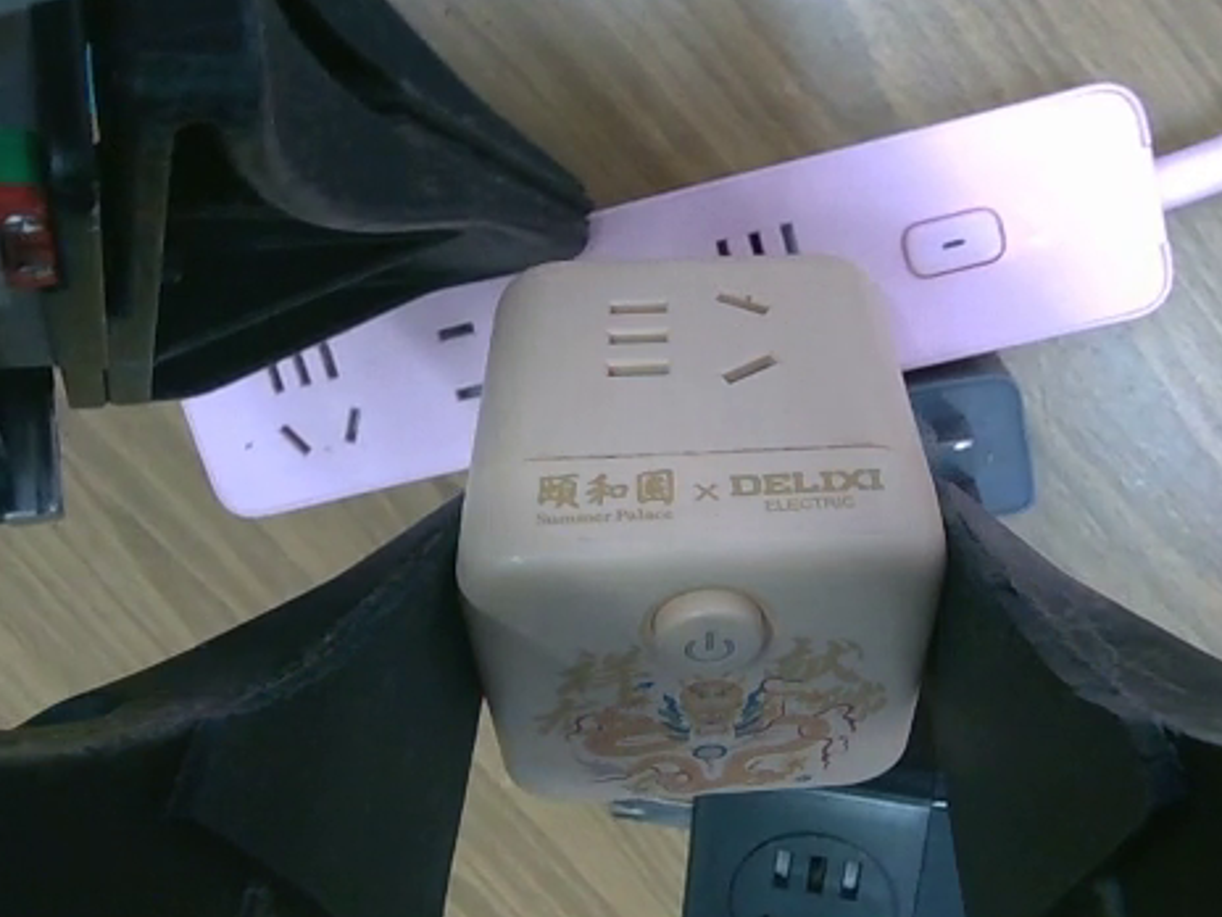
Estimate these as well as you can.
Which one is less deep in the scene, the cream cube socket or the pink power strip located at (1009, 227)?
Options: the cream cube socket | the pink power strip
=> the cream cube socket
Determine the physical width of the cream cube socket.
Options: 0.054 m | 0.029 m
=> 0.054 m
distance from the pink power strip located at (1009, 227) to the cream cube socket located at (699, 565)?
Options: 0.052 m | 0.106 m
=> 0.106 m
